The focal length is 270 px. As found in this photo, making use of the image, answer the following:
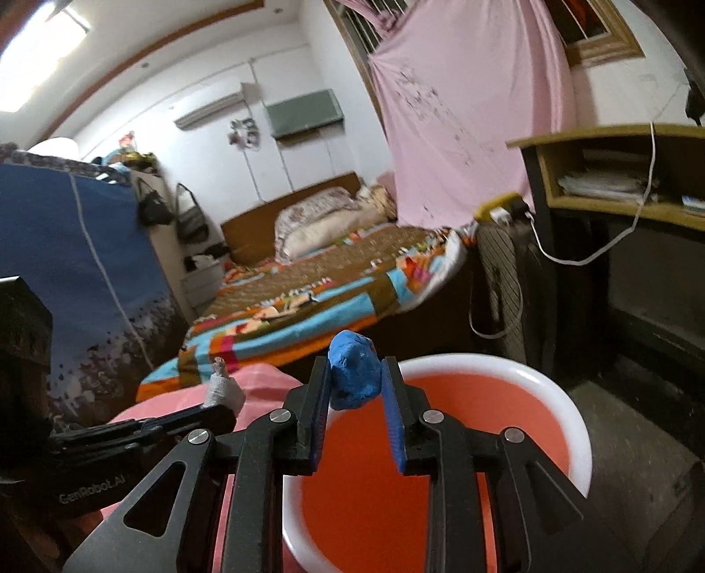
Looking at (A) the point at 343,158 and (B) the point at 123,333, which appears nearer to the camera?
(B) the point at 123,333

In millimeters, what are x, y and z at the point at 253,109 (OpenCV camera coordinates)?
(-994, -1907, 2187)

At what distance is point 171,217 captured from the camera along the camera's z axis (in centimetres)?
184.9

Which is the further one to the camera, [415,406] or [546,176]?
[546,176]

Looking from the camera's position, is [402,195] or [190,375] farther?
[402,195]

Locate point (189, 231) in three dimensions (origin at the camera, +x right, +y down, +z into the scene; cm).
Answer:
(-156.5, -61.8, 226.6)

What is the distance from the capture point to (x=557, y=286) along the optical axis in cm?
50.2

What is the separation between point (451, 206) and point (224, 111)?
96.89 inches

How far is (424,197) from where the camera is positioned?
152.2 centimetres

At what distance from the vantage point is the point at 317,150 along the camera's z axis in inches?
96.82

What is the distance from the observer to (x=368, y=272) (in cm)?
105.4

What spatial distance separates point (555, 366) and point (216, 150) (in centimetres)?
302.7

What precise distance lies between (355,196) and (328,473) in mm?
2563

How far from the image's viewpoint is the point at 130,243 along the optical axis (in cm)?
131.9

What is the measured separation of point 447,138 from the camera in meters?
1.118

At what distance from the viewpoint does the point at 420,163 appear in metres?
1.427

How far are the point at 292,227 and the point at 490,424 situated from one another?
2117 mm

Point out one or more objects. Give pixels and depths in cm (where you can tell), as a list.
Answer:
- orange bin [367, 489]
- soft blue wad [354, 375]: 11.2 cm
